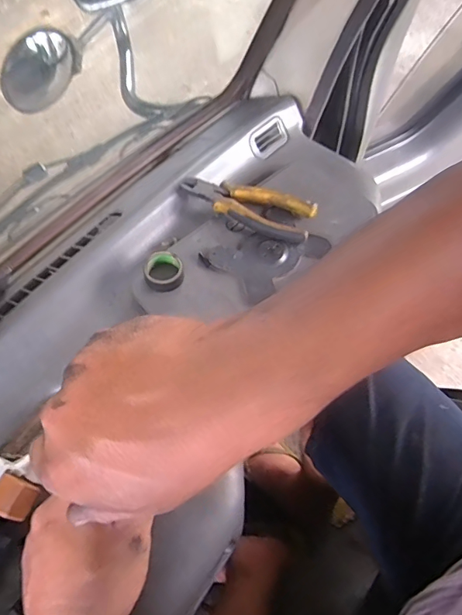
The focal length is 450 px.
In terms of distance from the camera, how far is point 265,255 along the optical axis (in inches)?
18.90

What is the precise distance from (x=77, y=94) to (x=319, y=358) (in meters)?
2.544

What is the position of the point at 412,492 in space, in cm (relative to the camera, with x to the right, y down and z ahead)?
(20.7, 21.1, 50.9)

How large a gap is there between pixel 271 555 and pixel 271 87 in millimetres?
782

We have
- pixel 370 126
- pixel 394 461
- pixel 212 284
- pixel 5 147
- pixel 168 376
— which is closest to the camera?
pixel 168 376

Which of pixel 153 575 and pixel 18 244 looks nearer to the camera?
pixel 153 575

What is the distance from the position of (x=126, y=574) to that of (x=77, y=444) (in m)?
0.172

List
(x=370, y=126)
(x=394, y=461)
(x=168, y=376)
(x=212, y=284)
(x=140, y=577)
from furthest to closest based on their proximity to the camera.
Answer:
1. (x=370, y=126)
2. (x=394, y=461)
3. (x=212, y=284)
4. (x=140, y=577)
5. (x=168, y=376)

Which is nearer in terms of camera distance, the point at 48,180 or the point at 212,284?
the point at 212,284

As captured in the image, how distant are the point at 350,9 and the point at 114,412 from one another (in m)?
0.507

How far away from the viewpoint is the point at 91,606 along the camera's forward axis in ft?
0.984

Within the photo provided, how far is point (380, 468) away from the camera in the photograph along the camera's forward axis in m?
0.528

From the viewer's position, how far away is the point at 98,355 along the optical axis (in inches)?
8.93

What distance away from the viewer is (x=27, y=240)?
1.696 feet

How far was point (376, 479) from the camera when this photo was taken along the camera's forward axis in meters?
0.530

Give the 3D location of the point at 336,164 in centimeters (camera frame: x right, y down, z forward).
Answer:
(13.5, -18.2, 56.8)

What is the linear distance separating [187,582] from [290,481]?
21.84 inches

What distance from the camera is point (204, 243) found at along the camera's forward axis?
1.619ft

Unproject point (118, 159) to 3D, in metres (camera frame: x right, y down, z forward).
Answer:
(-0.146, -0.192, 0.581)

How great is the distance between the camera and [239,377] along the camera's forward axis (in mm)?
210

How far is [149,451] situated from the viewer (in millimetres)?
210

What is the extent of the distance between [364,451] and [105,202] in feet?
1.480

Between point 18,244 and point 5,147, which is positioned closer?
point 18,244
